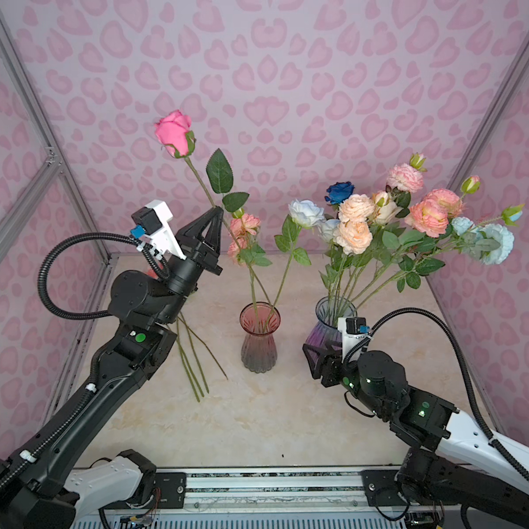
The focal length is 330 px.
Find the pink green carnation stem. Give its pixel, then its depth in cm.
(434, 216), 60.5 cm
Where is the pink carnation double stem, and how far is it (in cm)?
(402, 179), 67.6 cm
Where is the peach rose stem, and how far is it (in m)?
(353, 236), 0.666 m
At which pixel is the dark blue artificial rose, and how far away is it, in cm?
(337, 193), 76.1 cm
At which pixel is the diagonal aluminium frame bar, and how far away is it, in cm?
(46, 173), 88.6 cm
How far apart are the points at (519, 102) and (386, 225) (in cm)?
51.1
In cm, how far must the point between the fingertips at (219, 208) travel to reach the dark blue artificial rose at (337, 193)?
34.2
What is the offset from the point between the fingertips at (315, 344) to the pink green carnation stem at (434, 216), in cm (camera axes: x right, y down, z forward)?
18.9, -26.1, -14.1
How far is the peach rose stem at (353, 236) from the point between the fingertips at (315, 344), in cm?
25.3
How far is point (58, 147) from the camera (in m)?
0.933
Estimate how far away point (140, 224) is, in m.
0.461
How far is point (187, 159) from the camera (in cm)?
48.7
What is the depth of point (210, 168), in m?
0.493
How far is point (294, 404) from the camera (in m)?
0.877
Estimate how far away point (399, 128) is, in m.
0.920
